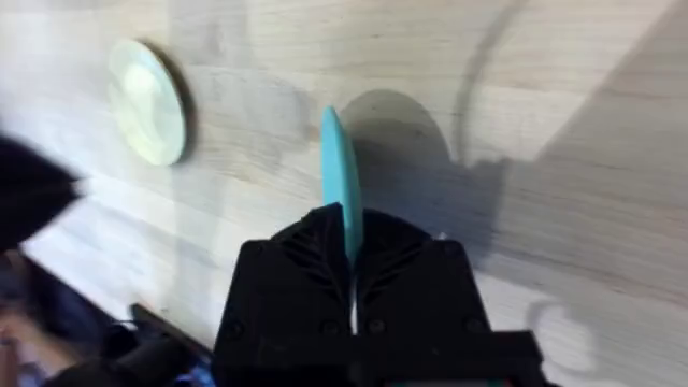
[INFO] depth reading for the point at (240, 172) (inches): 12.9
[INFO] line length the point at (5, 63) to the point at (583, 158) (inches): 27.2
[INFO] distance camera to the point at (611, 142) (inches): 6.8
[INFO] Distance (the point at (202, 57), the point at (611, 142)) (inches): 10.8
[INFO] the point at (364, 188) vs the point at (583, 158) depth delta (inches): 3.1
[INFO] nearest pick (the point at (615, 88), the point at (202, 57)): point at (615, 88)
